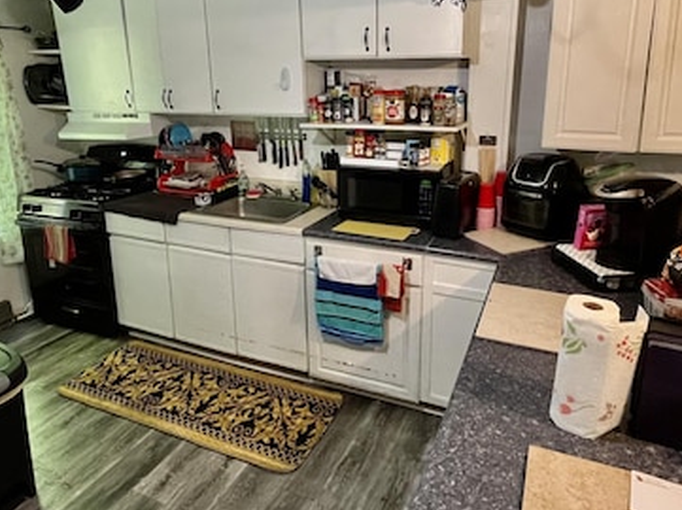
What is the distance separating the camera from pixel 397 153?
2.34 meters

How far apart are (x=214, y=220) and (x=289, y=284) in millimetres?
559

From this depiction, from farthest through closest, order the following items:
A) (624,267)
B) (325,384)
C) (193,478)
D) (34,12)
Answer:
(34,12) > (325,384) > (193,478) > (624,267)

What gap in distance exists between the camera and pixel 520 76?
2.22 meters

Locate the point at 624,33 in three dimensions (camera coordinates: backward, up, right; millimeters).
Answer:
(-1730, 901, 1150)

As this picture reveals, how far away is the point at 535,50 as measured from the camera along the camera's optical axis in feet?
7.06

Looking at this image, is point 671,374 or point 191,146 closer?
point 671,374

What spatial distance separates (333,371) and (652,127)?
1912 millimetres

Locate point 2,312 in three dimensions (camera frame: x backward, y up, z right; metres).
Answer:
(-3.44, -0.36, -2.34)

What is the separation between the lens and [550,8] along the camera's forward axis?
2057mm

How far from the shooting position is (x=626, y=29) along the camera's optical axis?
67.8 inches

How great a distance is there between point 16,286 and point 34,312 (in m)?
0.23

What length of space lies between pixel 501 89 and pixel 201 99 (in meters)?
1.75

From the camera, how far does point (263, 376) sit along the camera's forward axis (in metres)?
2.80

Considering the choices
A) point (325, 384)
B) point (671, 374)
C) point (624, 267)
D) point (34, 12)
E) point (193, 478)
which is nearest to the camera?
point (671, 374)

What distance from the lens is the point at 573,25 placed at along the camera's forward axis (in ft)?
5.88

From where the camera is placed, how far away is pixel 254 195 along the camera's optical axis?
2978mm

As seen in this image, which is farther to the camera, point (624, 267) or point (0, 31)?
point (0, 31)

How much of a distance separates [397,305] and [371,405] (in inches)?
24.0

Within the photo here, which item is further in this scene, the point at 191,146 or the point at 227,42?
the point at 191,146

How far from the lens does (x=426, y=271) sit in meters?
2.22

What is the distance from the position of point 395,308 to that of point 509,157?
0.98 m

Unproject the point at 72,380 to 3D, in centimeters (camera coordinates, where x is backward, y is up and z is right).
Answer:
(-284, -67, -150)
